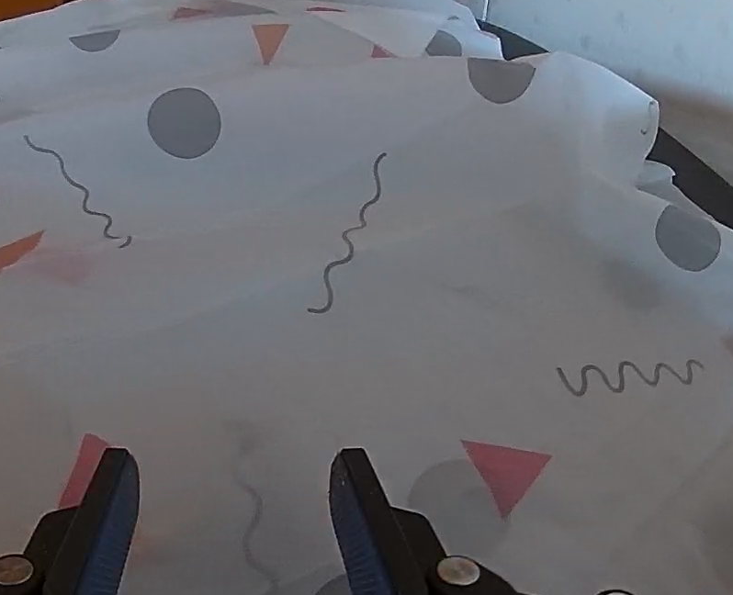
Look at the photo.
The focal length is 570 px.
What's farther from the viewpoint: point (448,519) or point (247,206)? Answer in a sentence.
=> Between point (448,519) and point (247,206), the greater distance from the camera belongs to point (247,206).
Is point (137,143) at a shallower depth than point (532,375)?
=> no
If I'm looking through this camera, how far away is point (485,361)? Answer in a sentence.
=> From where the picture was taken, point (485,361) is about 7.4 inches away.
